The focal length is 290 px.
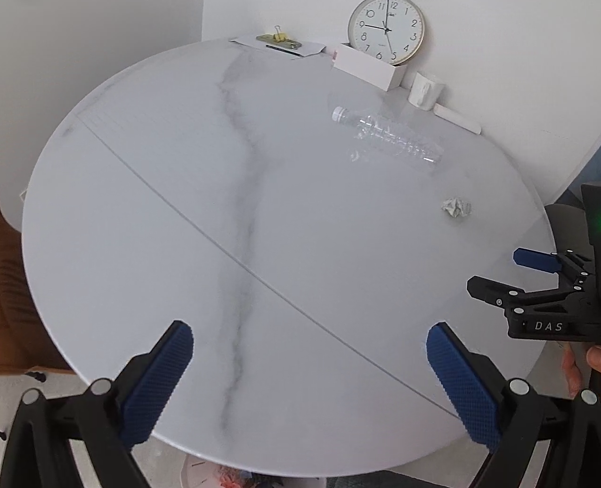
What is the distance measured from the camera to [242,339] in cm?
29.4

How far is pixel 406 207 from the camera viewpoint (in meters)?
0.453

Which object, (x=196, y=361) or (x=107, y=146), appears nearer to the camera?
(x=196, y=361)

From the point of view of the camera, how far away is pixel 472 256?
41.9 cm

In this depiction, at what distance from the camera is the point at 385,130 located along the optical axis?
0.491m

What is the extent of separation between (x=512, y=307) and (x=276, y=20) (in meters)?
1.195

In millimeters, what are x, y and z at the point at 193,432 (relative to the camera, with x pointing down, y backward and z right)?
(184, -228, -107)

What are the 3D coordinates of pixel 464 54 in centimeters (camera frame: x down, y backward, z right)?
(-55.6, -61.0, 47.0)

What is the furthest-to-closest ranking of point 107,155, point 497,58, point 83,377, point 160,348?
1. point 497,58
2. point 107,155
3. point 83,377
4. point 160,348

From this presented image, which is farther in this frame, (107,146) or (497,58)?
(497,58)

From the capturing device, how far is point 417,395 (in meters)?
0.282

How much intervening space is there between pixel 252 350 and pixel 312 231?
0.179 meters

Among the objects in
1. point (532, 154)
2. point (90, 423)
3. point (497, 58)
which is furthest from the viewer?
point (532, 154)

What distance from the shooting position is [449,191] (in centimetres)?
50.6

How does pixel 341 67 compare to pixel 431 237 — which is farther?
pixel 341 67

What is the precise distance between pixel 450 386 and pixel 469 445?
4.094ft

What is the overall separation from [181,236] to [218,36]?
4.006 ft

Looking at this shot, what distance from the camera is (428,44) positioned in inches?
25.76

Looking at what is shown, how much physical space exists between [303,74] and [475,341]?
0.750m

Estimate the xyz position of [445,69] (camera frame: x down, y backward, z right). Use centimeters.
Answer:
(-52.8, -68.0, 43.1)

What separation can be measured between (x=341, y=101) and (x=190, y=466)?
0.841 meters

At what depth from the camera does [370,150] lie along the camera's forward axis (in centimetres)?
52.9

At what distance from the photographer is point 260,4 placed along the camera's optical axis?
0.861 metres
